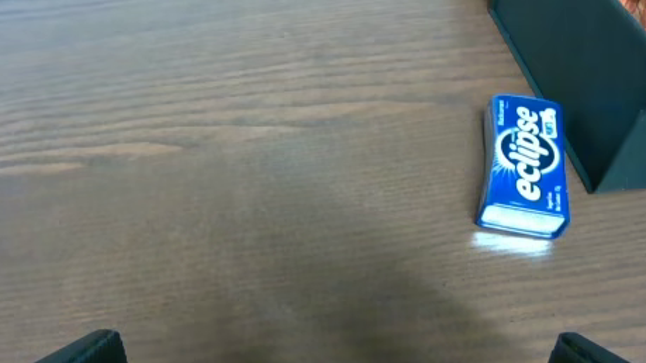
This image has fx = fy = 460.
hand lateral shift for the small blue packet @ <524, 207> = Right 8.8 centimetres.
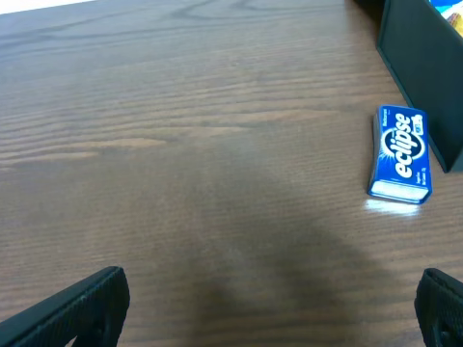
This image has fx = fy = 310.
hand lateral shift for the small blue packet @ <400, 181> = Right 8.8 centimetres.
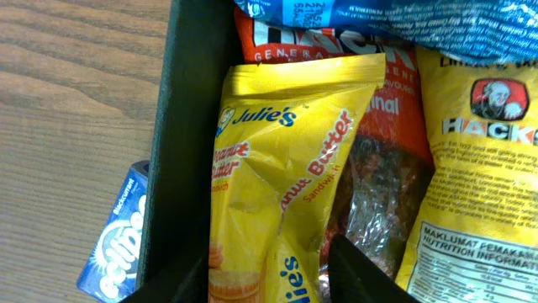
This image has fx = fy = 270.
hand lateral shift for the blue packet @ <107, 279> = Left 8.5 centimetres.
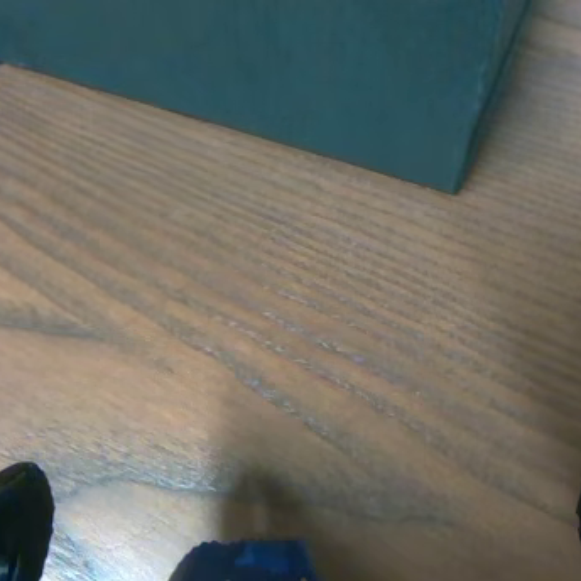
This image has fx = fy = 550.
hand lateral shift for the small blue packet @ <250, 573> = Left 1.3 centimetres.
